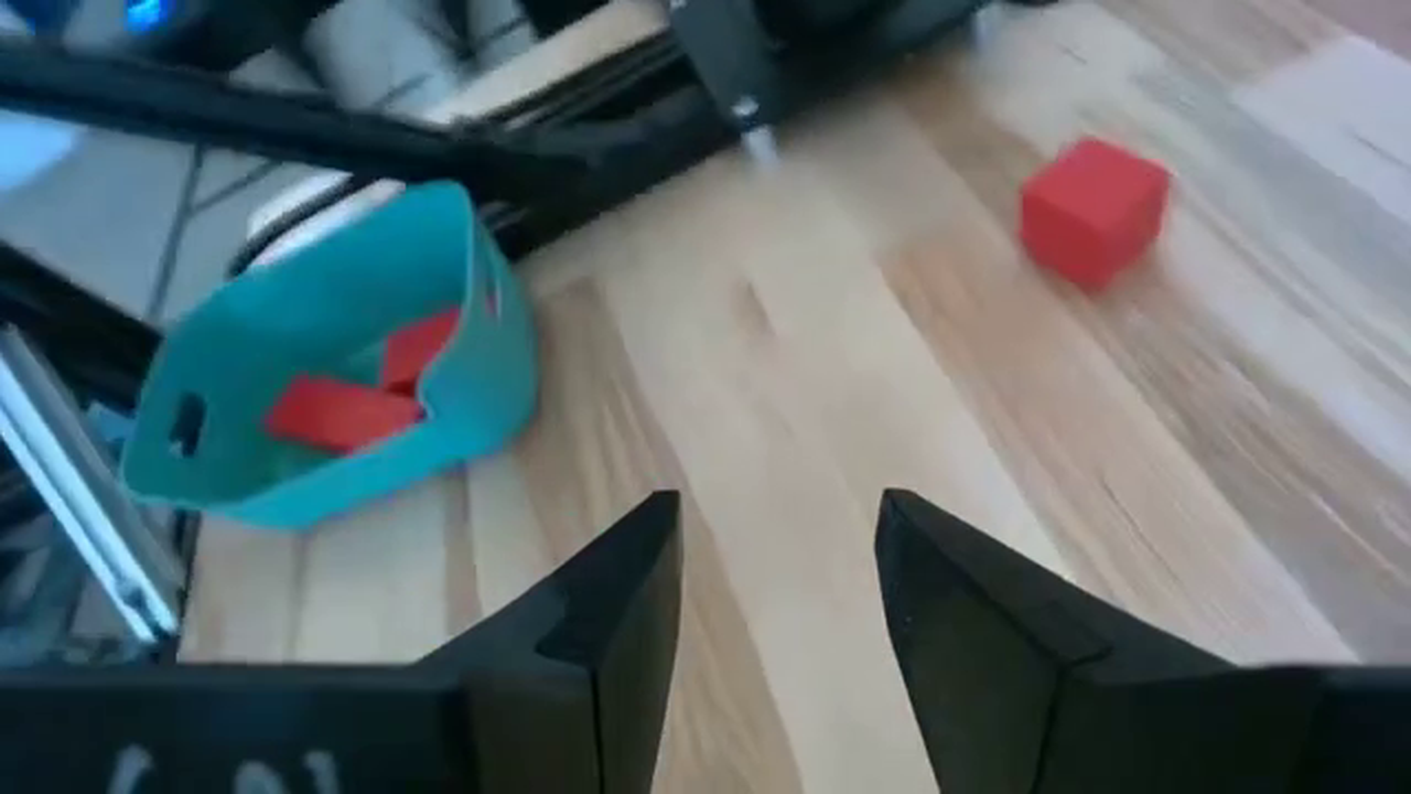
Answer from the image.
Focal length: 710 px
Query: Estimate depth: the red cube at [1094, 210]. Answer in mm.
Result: 203 millimeters
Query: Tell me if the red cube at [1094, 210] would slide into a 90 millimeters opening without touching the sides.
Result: yes
